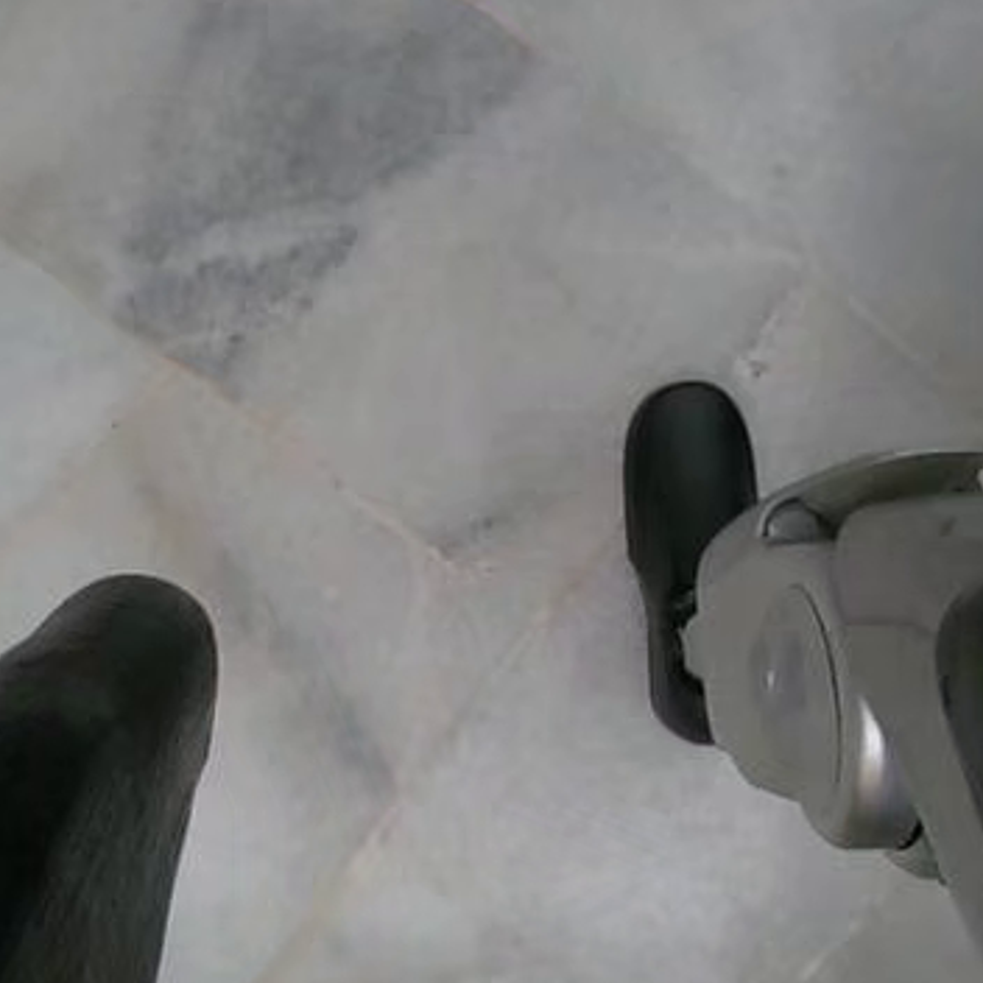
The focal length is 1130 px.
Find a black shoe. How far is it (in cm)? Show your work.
Location: (688, 462)
Endpoints: (691, 383), (691, 738)
Apparent size = 738 − 383 = 355 px
Actual size ≈ 18.3 cm
Distance = focal length × actual size ÷ apparent size = 1130 × 18.3 ÷ 355 = 58.3 cm
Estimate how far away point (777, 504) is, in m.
0.362
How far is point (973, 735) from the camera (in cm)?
9.6
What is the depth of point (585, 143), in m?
0.572
